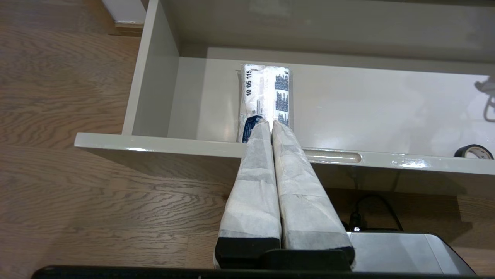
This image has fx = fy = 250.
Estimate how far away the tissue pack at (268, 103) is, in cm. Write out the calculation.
Actual size: about 9.8 cm
Endpoints: (241, 102), (289, 105)
Size in pixels = sqrt((289 - 241)^2 + (105 - 102)^2) = 48 px
Distance from the camera = focal length * actual size / size in pixels = 250 * 9.8 / 48 = 51.0 cm
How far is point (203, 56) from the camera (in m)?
0.580
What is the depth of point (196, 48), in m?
0.583
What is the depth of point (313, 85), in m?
0.564
